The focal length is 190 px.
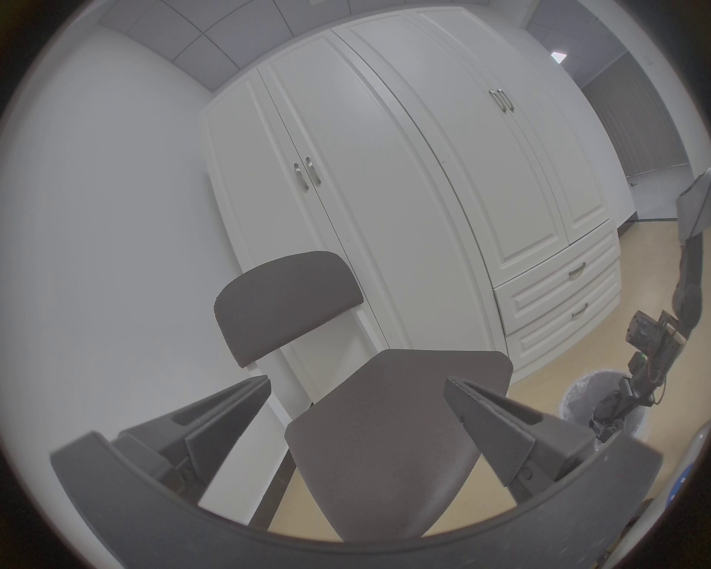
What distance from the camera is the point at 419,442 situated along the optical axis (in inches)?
8.35

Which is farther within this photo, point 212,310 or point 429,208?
point 212,310

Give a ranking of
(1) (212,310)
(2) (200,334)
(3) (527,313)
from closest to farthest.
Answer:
1. (3) (527,313)
2. (2) (200,334)
3. (1) (212,310)

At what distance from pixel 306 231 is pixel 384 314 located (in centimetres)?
38.0

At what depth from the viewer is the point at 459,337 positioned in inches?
23.60

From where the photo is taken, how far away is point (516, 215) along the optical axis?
50.3 centimetres

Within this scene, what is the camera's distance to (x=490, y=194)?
1.669 ft

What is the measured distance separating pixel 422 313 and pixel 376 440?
0.43 metres

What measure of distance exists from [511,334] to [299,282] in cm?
74.0

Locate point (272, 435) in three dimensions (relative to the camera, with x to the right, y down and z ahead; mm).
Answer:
(-368, 664, 672)

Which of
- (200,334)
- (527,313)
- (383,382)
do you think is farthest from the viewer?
(200,334)

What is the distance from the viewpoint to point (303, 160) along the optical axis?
57.9 cm

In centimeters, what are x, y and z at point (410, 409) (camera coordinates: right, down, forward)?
(9.4, 21.0, 28.3)

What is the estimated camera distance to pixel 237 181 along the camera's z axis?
24.68 inches

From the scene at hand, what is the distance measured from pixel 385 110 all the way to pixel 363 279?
0.59m

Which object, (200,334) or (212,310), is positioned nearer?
(200,334)

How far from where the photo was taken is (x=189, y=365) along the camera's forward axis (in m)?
0.51

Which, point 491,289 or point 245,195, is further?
point 245,195

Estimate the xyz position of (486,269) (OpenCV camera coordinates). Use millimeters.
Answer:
(428, -51, 553)

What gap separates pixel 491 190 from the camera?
0.51 meters

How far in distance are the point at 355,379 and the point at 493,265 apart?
1.810ft

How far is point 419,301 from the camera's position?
602mm

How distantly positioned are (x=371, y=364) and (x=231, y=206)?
2.523ft
